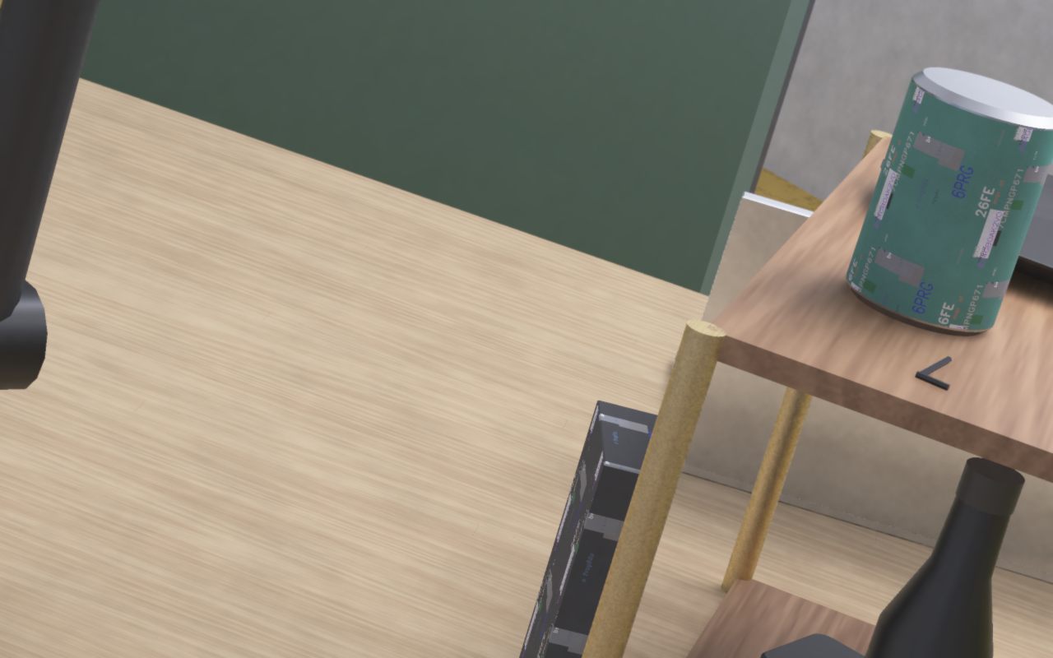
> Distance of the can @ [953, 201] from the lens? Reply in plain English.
Approximately 118 cm.
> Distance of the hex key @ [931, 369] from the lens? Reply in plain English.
Approximately 114 cm.
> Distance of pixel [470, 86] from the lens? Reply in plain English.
Approximately 262 cm.
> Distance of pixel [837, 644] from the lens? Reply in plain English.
Approximately 159 cm.
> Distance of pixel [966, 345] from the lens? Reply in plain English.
Approximately 120 cm.
